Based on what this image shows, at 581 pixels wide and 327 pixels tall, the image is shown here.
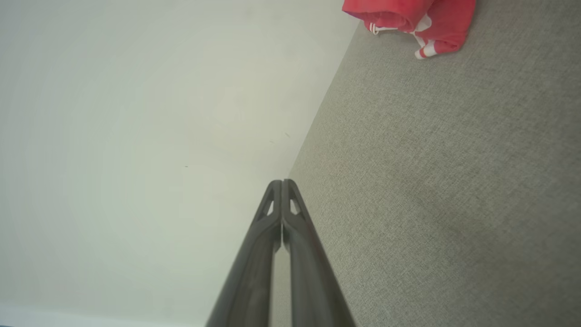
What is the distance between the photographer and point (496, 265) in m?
0.12

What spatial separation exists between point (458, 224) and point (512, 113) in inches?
2.92

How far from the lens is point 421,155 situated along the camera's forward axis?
7.18 inches

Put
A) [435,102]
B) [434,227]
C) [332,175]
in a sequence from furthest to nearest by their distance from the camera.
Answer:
[332,175]
[435,102]
[434,227]

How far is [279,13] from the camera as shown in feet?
1.43

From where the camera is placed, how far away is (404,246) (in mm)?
174

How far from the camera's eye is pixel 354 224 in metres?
0.24

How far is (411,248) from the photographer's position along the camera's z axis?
16.7 cm

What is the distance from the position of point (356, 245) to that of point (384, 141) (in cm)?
11.2

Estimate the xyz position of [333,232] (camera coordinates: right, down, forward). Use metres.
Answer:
(0.053, 0.064, 0.273)

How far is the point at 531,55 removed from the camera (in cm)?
12.5

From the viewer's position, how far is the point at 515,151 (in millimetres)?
123

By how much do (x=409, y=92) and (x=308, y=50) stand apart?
32.6 centimetres

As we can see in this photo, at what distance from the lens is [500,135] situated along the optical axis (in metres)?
0.13

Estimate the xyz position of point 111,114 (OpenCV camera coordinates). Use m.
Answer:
(-0.367, -0.135, 0.450)

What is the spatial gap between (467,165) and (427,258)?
0.07 meters

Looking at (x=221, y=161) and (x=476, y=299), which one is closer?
(x=476, y=299)

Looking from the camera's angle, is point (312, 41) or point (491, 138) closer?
point (491, 138)

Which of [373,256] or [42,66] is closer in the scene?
[373,256]

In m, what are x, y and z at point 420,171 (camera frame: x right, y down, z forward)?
(0.105, -0.007, 0.179)

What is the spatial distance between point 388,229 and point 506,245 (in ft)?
0.27

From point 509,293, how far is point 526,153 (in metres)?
0.08

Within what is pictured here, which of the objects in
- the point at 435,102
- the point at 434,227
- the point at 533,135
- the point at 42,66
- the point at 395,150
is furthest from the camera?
the point at 42,66
